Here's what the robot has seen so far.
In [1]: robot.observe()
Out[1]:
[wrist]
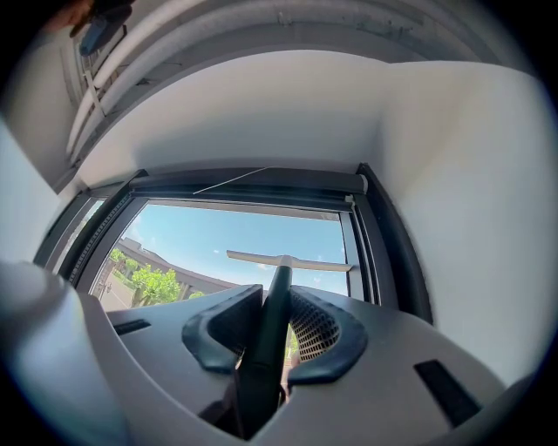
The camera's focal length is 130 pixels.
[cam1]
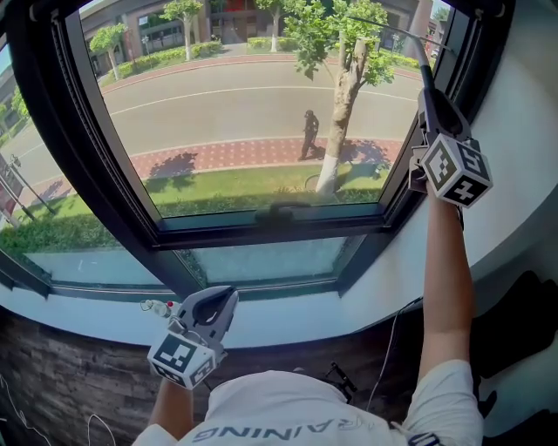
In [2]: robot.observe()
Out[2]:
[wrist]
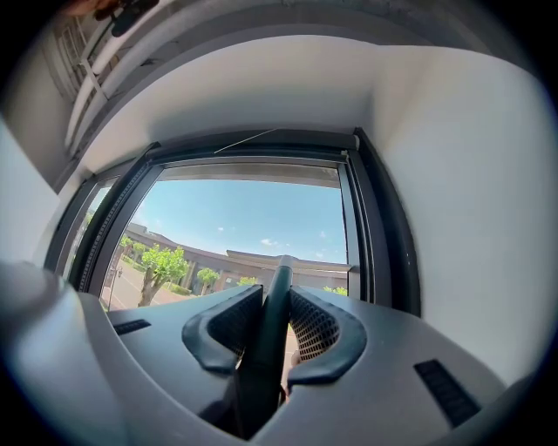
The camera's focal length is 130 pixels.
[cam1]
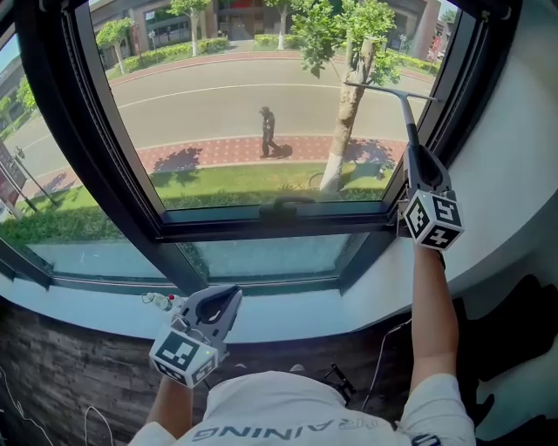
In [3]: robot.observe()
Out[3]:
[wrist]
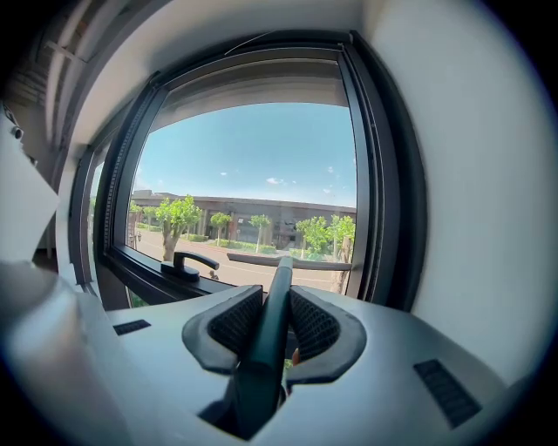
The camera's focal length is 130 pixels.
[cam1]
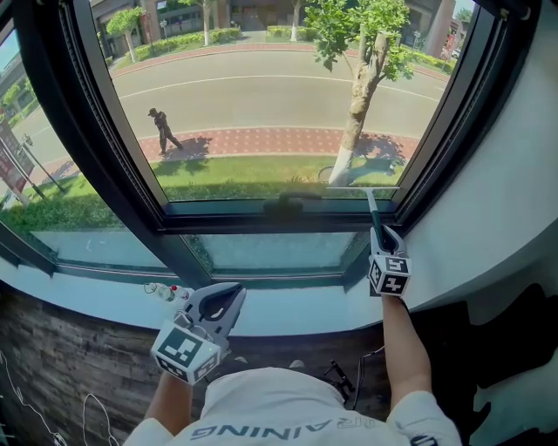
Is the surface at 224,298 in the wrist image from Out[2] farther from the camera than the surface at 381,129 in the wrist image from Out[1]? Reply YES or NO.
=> NO
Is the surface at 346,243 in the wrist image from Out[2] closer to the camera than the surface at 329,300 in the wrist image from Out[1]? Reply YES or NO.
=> NO
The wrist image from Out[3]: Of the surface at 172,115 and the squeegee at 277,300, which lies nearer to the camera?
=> squeegee at 277,300
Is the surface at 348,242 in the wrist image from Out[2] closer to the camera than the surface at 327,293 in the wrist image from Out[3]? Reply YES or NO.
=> NO
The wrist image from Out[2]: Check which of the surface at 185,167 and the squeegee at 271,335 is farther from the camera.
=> surface at 185,167
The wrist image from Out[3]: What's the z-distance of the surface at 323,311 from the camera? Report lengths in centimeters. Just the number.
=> 6.4
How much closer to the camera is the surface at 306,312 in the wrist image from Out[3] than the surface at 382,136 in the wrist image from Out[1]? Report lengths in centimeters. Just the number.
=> 14.1
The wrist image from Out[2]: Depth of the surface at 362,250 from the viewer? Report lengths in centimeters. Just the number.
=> 20.9
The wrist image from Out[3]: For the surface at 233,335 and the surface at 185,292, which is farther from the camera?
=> surface at 185,292
